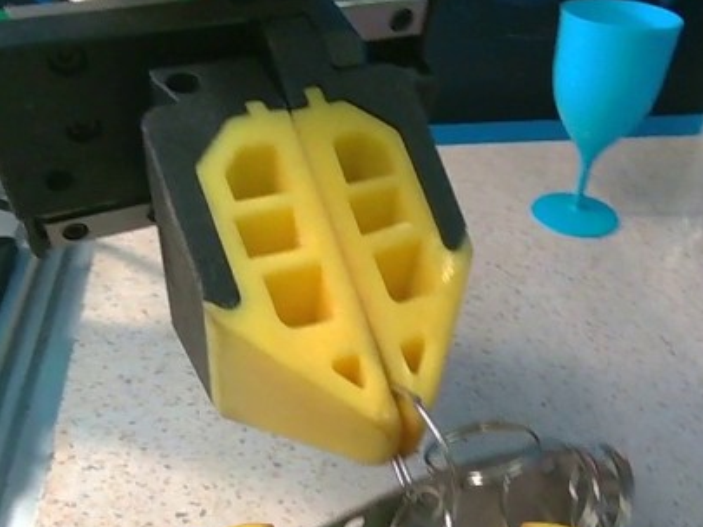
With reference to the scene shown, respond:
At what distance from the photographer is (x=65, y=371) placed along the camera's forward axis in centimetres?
42.6

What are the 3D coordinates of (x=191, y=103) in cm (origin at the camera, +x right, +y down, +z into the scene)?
(-2.8, -2.8, 12.4)

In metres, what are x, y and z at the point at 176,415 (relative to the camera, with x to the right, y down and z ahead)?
(-0.098, 0.085, 0.381)

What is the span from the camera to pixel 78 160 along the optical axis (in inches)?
5.55

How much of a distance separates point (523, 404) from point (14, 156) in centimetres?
32.3

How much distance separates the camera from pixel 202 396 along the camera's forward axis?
0.393 m

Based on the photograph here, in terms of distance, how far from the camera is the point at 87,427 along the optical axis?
1.219 feet

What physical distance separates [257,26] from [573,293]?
1.308ft

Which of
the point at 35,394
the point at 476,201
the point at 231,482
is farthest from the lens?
the point at 476,201

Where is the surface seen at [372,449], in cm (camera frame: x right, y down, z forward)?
(0.4, 3.2, 11.4)

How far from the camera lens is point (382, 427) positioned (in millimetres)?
110

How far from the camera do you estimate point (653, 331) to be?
0.450 meters

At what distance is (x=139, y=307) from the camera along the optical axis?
0.461 meters

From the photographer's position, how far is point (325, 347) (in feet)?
0.366

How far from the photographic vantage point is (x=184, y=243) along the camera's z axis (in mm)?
112

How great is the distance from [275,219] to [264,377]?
1.07 inches

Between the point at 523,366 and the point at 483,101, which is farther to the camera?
the point at 483,101

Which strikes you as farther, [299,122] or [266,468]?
[266,468]

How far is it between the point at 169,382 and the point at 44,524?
105 millimetres

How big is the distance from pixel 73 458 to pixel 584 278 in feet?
1.190

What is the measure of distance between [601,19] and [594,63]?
0.066 metres

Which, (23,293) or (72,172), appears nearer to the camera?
(72,172)

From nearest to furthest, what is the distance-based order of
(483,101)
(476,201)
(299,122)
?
(299,122), (476,201), (483,101)
